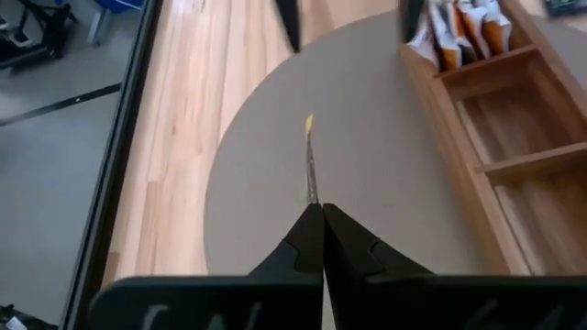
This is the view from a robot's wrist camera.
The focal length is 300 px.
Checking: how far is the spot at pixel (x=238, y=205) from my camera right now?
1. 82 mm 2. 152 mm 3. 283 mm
3
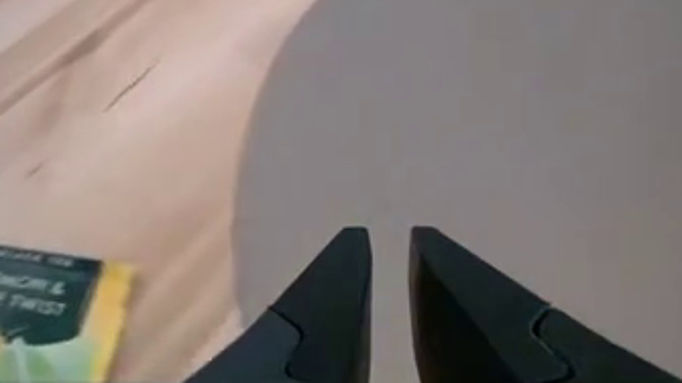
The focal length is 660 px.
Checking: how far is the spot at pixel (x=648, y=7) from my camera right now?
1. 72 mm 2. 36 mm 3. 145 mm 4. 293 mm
4
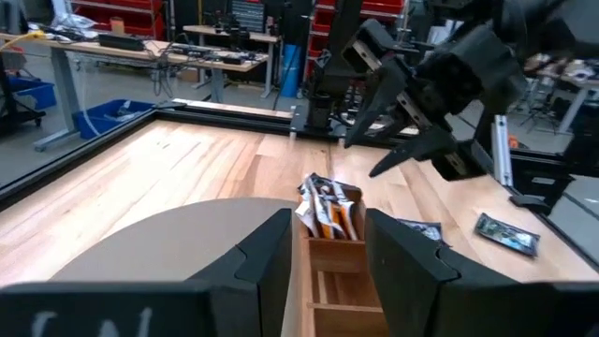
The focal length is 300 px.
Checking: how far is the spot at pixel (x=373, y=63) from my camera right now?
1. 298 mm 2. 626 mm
1
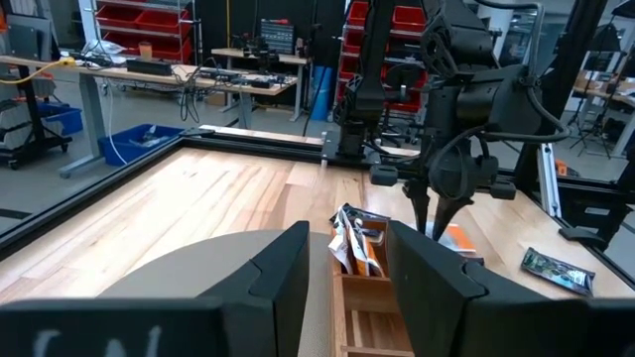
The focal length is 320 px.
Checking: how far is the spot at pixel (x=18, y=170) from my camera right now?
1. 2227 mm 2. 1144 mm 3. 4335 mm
1
